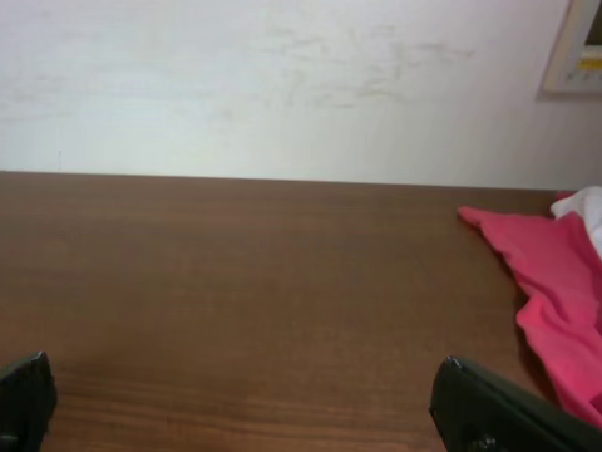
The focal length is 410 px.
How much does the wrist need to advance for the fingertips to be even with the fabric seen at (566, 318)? 0.210 metres.
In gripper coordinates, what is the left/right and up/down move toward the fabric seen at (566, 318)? Right 0.274 metres; down 0.144 metres.
